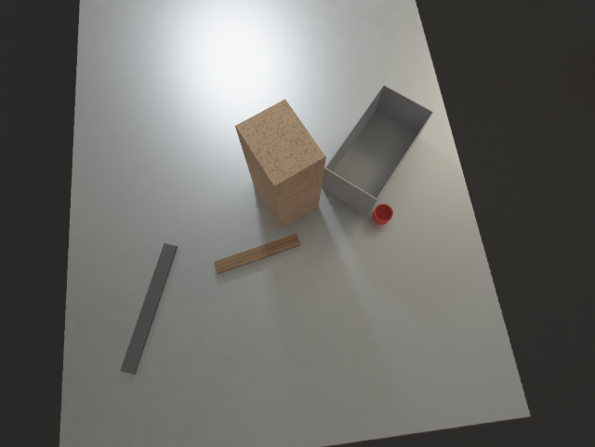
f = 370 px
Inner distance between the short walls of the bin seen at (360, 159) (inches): 7.9
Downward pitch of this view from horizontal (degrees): 74
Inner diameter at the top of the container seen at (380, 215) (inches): 1.2
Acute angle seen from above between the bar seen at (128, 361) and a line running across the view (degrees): 77
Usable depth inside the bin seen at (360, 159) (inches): 3.4
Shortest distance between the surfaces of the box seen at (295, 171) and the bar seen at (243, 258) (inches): 0.9
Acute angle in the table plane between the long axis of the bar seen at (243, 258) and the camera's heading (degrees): 72
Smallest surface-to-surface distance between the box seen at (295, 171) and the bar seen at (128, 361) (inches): 7.3
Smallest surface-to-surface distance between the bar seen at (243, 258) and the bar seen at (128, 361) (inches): 3.0
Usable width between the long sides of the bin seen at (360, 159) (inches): 4.0
